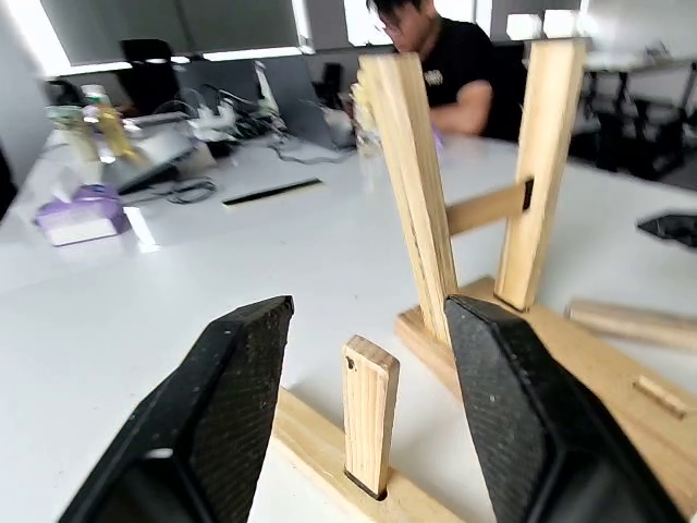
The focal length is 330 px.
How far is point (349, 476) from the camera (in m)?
0.209
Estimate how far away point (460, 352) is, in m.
0.088
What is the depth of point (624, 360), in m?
0.273
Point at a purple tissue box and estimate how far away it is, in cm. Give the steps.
Pixel: (95, 215)
Opposite edges: (76, 191), (85, 241)
Span in the image = sqrt((85 - 76)**2 + (241 - 191)**2) = 51 px
True span ~ 8.3 cm
Distance = focal length * true span / span in the image = 330 * 8.3 / 51 = 53.7 cm
